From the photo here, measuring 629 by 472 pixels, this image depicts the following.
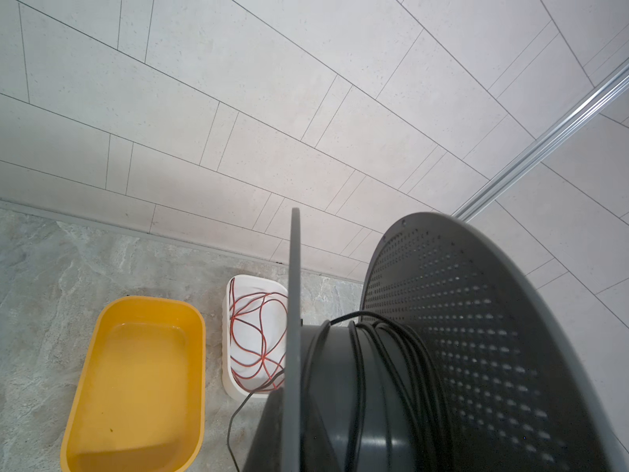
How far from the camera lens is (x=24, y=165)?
1.423 feet

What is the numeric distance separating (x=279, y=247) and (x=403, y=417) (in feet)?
2.243

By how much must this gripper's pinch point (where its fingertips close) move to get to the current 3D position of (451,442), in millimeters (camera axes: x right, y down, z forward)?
(60, 12, 5)

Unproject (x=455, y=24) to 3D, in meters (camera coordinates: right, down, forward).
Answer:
(0.236, -0.337, 0.505)

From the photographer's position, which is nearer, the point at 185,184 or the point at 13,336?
the point at 13,336

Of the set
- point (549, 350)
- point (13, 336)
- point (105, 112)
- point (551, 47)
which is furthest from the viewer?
point (551, 47)

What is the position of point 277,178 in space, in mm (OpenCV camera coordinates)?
(-91, -122, 612)

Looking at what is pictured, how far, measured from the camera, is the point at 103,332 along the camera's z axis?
37.4 centimetres

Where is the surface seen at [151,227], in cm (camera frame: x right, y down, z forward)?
(-39.6, -1.8, 59.9)

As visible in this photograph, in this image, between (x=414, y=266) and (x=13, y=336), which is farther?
(x=13, y=336)

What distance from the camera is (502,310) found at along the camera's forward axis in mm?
83

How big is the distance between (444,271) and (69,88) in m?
0.574

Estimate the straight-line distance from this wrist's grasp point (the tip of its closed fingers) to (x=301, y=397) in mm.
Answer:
9

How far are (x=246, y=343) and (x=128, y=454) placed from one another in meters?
0.253

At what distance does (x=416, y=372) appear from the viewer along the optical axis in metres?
0.111

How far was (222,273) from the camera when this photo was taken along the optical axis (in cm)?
62.9

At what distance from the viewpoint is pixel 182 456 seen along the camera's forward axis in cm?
34.3

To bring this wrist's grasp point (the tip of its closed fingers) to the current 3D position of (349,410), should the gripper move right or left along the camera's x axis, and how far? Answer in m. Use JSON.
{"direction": "right", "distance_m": 0.024}

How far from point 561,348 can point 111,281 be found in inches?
23.69

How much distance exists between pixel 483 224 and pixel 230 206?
713 millimetres

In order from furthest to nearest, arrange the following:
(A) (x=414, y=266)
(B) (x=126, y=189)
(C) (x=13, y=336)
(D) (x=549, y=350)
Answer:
(B) (x=126, y=189)
(C) (x=13, y=336)
(A) (x=414, y=266)
(D) (x=549, y=350)

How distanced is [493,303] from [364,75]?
52.5 centimetres

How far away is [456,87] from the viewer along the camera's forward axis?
585mm

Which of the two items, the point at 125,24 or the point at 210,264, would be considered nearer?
the point at 125,24

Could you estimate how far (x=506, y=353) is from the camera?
80mm

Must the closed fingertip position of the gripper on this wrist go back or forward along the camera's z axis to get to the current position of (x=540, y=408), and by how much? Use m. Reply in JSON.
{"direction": "back", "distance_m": 0.022}

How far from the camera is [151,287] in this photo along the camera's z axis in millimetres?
502
